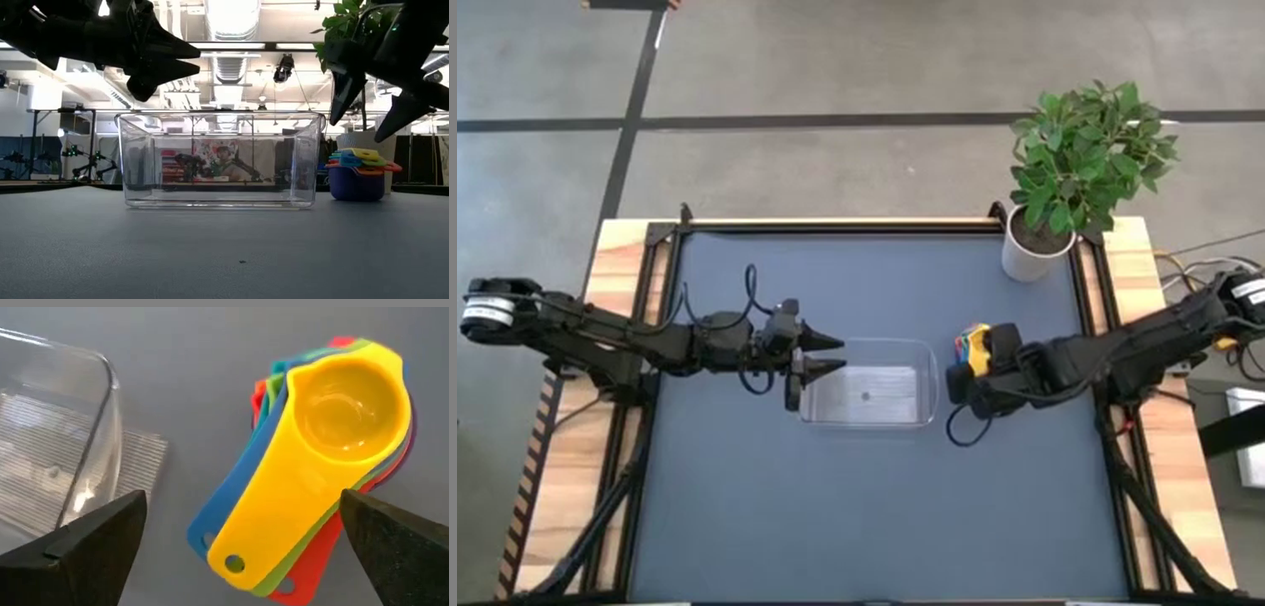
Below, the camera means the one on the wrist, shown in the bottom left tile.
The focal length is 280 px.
Q1. What left/right and up/down correction puts the measuring cups at 326,452 dead ahead of the jaws in centimeters? A rough figure will do. Use signs: + is right and down.
A1. [4, -1]

Q2. Along the approach axis only, how far from the fingertips to the measuring cups at 326,452 in centimeters? A rough figure will do.
A2. 3

